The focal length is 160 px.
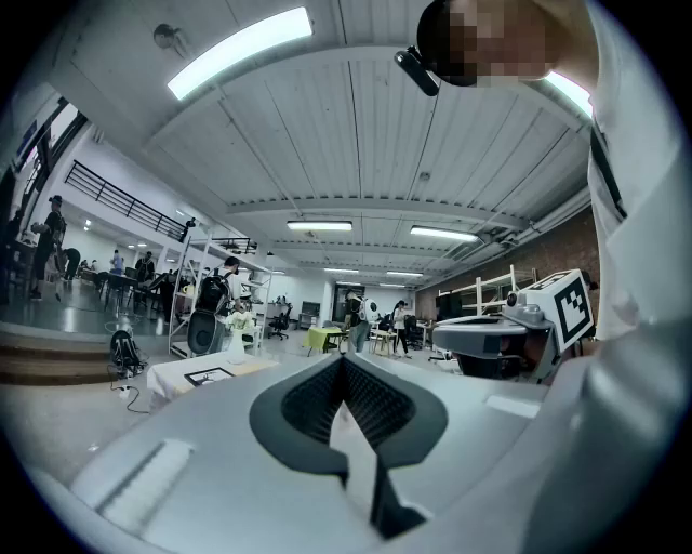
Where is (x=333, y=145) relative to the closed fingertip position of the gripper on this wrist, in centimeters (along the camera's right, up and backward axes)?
(-9.4, 150.5, -147.2)

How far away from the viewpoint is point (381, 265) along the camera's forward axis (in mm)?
4889

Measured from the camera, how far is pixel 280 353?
11.091ft

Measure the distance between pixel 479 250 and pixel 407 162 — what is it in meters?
3.056

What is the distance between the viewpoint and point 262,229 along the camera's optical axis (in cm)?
381.6

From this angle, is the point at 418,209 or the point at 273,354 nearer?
the point at 418,209

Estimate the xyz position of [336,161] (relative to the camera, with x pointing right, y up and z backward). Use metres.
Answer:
(-0.054, 1.397, -1.819)

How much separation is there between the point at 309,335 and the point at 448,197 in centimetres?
371.3

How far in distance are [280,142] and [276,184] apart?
2.727 feet

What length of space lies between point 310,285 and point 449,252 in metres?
4.047

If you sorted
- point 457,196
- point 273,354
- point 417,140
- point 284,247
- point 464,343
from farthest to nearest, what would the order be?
point 284,247, point 273,354, point 457,196, point 417,140, point 464,343

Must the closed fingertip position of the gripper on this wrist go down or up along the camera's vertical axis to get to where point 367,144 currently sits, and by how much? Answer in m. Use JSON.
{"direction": "up", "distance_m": 1.490}

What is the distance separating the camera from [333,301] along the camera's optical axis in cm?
484.1

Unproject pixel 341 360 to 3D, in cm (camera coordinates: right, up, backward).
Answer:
(0.0, -5.8, -9.9)

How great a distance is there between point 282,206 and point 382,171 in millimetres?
1738

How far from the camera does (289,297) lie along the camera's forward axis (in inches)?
191.99

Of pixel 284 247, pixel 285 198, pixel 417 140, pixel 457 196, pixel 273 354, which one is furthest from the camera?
pixel 284 247

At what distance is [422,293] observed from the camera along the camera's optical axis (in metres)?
4.651

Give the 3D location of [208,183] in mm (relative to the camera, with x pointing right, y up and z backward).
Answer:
(-2275, 1528, -2115)

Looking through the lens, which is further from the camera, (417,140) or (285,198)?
(285,198)

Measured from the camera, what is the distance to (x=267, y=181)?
2205mm

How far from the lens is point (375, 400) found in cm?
7.0

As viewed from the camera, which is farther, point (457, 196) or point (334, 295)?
point (334, 295)

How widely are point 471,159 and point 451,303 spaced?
312.7cm

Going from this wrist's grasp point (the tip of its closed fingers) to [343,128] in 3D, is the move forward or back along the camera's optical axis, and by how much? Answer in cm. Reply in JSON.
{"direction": "forward", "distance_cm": 124.5}

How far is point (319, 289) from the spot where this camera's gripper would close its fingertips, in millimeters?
4810

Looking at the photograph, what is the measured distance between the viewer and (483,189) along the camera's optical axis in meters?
1.803
